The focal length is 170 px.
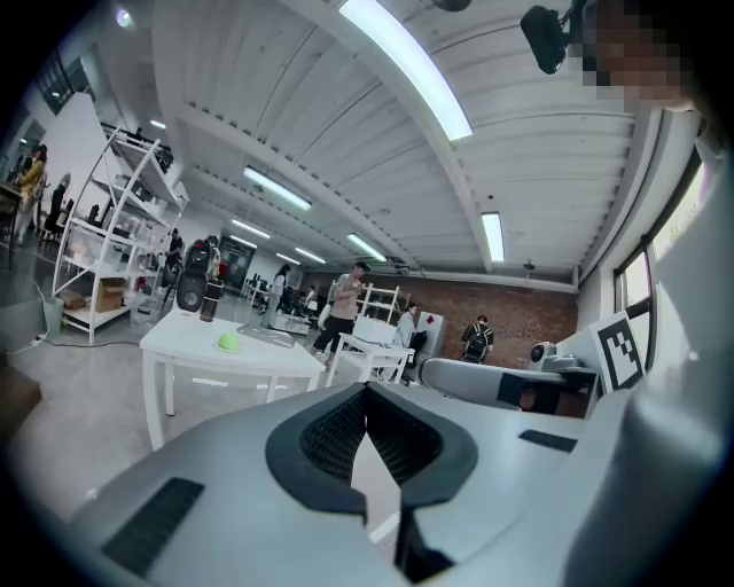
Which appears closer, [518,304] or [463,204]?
[463,204]

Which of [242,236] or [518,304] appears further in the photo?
[242,236]

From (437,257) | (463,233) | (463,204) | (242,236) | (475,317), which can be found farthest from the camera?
(242,236)

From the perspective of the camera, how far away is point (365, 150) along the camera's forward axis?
180.0 cm

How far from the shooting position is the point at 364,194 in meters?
2.66

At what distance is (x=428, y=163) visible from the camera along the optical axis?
1.73m

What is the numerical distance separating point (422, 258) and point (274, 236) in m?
4.85

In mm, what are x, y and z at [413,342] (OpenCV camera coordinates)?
(940, 980, 3322)

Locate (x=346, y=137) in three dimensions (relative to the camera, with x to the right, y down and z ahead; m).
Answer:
(-0.231, -1.868, 1.646)

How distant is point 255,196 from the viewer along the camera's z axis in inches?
134.72

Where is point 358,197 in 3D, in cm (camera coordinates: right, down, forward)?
(-13.8, -166.8, 279.4)

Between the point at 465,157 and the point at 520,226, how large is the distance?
4.710 feet

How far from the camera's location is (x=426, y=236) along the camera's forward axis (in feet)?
11.10

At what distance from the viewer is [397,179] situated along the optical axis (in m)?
2.15

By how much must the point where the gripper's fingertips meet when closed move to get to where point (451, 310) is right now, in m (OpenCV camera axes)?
(2.018, 0.350, 3.772)

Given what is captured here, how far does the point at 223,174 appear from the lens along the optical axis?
2.66 meters

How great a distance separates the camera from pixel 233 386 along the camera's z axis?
1427mm

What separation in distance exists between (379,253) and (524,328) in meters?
3.56

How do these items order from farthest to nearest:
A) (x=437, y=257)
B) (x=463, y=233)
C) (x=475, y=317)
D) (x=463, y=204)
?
(x=437, y=257) > (x=475, y=317) > (x=463, y=233) > (x=463, y=204)

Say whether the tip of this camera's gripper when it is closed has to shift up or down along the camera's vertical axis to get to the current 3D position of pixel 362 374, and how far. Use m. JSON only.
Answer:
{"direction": "down", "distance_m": 0.804}

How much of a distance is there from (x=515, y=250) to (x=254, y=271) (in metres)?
7.48

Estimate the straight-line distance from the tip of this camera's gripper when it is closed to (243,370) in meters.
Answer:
0.77

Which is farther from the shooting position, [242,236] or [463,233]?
[242,236]

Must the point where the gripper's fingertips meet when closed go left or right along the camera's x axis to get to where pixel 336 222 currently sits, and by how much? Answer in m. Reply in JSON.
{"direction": "left", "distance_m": 0.718}

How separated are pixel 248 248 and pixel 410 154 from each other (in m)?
6.02

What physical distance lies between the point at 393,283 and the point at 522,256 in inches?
135.23

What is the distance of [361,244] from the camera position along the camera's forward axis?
3799mm
